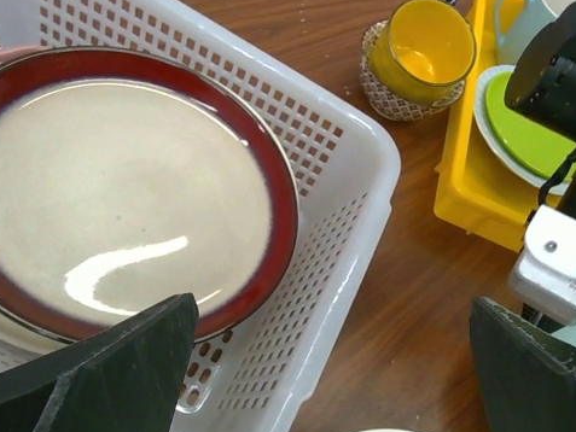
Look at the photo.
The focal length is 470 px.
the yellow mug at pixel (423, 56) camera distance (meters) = 0.480
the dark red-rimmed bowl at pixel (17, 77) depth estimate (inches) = 10.6
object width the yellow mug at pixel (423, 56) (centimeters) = 9.8
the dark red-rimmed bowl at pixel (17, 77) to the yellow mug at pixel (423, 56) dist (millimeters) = 350
